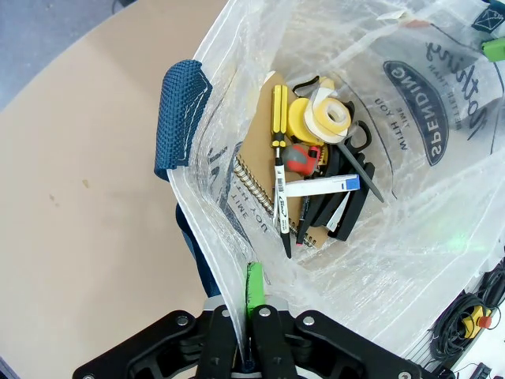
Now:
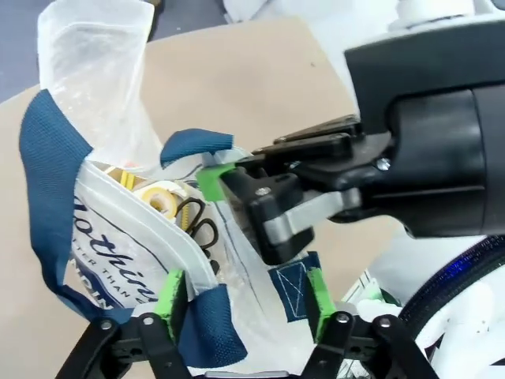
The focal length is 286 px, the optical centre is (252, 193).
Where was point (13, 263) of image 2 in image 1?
[133, 162]
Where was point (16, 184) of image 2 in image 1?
[131, 85]
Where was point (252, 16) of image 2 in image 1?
out of view
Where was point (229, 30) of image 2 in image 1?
out of view
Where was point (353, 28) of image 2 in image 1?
out of view
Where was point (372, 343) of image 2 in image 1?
on the gripper
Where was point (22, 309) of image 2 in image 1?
[144, 209]
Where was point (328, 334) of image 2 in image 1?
on the gripper
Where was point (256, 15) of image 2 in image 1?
out of view
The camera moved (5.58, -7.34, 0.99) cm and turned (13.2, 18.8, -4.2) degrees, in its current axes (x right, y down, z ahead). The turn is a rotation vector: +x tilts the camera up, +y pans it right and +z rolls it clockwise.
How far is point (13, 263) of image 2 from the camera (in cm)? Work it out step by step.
In image 1: (133, 162)
Lens distortion: too large to triangulate
Depth: about 27.3 cm
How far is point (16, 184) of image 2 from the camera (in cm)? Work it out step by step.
In image 1: (131, 85)
Lens distortion: too large to triangulate
Depth: about 29.0 cm
